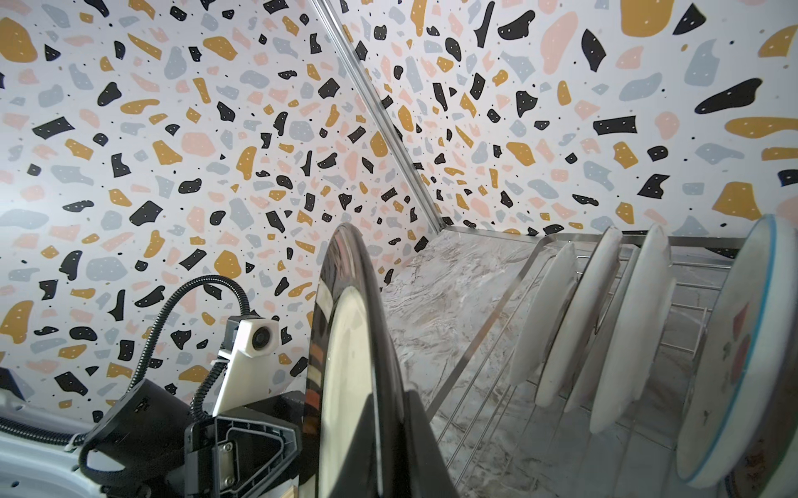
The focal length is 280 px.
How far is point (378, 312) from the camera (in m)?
0.09
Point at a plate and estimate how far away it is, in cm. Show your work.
Position in the image: (597, 281)
Opposite edges: (541, 406), (619, 230)
Span in pixels = √((619 - 541)² + (406 - 230)²) = 193 px
True span ≈ 17.4 cm
Depth = focal length × true span / span in pixels = 280 × 17.4 / 193 = 25.2 cm
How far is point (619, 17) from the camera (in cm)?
33.6
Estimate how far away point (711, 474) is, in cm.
18.9
